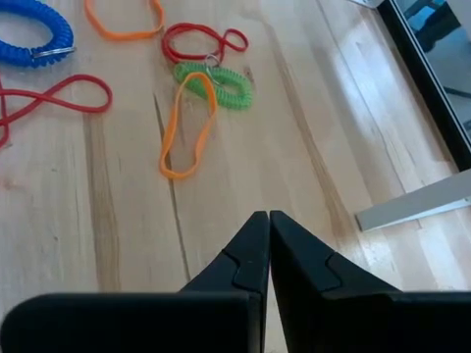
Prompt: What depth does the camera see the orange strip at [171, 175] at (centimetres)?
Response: Looks like 19.0 centimeters.

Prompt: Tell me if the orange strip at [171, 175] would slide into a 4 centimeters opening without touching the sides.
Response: yes

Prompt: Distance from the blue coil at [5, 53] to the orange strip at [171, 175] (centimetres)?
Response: It comes to 10.6 centimeters.

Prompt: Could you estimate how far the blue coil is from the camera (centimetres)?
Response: Somewhere near 16.4 centimeters.

